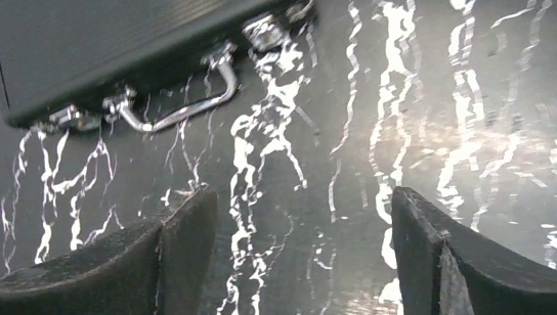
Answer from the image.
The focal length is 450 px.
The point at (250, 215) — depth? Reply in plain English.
40.5 cm, roughly.
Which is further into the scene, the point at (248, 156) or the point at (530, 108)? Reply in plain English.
That's the point at (248, 156).
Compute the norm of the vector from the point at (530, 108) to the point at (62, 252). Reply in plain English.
It's about 45.1 cm.
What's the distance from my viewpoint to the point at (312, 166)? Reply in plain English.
I'd estimate 39.2 cm.
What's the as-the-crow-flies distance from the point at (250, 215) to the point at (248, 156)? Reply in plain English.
Just about 5.3 cm.
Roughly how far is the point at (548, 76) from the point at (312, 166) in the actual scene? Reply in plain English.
Roughly 21.1 cm.
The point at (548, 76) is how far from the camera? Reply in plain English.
That's 34.1 cm.
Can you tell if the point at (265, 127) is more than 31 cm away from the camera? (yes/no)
Yes
